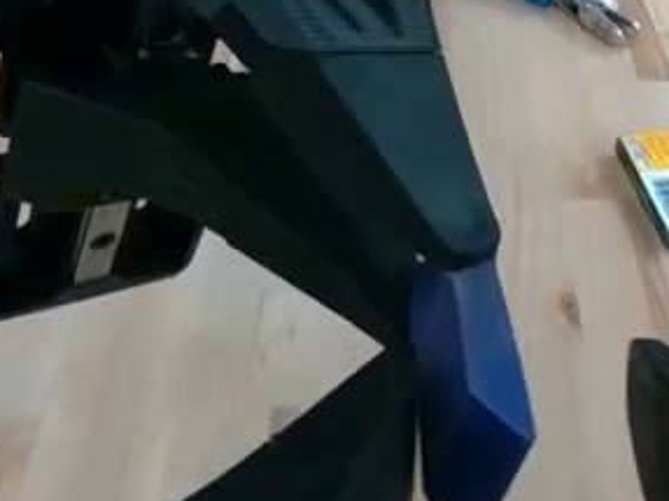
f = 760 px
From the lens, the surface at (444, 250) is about 10.8cm away.
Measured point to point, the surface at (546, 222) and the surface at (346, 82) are 27.7cm apart.
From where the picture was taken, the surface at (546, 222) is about 36.6cm away.
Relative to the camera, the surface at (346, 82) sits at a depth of 11.0cm.
